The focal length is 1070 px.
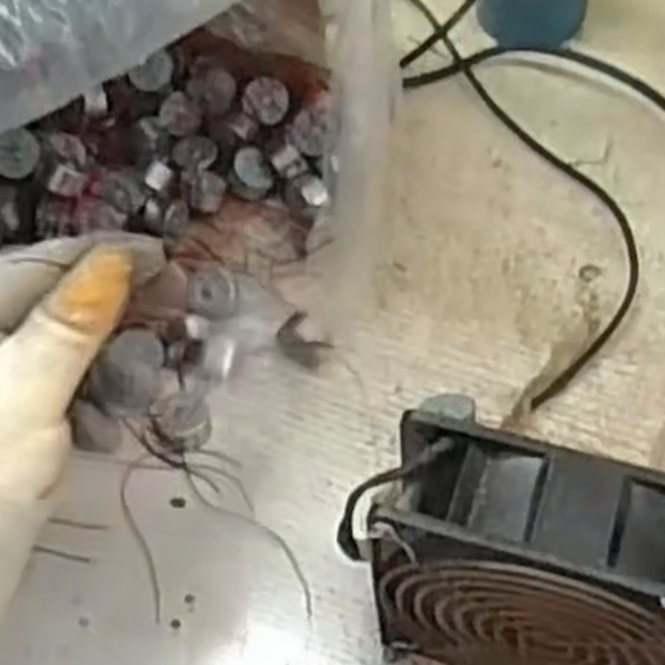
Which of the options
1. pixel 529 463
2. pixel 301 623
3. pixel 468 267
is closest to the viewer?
pixel 529 463

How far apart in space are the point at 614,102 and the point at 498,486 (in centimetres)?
31.4

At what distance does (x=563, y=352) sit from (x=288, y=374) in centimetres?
12.6

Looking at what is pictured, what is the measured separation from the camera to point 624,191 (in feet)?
1.781

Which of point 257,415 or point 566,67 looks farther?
point 566,67

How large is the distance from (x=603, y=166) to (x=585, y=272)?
7.3 centimetres

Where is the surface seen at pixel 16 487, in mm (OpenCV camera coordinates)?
(-92, 45, 314)

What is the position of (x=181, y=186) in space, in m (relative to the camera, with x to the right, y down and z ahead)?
(-0.075, -0.072, 0.532)

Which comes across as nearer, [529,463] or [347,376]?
[529,463]

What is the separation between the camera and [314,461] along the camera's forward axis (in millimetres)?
464

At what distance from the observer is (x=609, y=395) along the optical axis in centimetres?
47.5

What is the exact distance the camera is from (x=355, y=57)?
471 millimetres

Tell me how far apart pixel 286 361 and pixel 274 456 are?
48mm

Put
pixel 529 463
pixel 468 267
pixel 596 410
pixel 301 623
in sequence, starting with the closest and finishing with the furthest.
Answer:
pixel 529 463
pixel 301 623
pixel 596 410
pixel 468 267

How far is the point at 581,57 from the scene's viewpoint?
1.952 ft

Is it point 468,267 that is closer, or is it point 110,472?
point 110,472

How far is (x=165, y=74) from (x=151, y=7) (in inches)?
7.94

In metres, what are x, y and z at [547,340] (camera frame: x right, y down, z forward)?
(0.100, 0.004, 0.492)

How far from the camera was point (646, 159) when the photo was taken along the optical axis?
0.553m

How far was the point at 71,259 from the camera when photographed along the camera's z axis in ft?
1.129

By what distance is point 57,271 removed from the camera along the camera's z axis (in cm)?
34.2

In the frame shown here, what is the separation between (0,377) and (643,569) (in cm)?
19.9

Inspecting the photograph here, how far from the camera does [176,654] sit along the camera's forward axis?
0.422 metres
